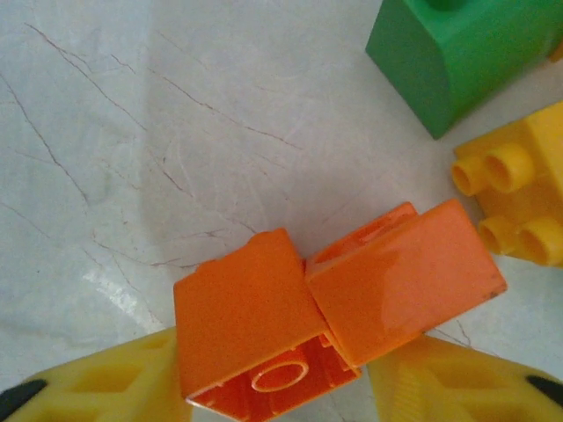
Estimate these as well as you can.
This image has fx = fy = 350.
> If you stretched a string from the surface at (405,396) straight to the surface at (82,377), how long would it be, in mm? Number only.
63
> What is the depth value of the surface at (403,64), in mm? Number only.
80
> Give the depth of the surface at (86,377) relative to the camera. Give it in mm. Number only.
67
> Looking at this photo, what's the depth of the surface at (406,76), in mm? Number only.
83
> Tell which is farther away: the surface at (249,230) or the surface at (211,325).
surface at (249,230)
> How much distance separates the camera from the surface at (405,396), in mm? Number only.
68
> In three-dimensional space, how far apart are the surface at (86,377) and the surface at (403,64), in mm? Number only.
95
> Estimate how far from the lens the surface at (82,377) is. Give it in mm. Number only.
66
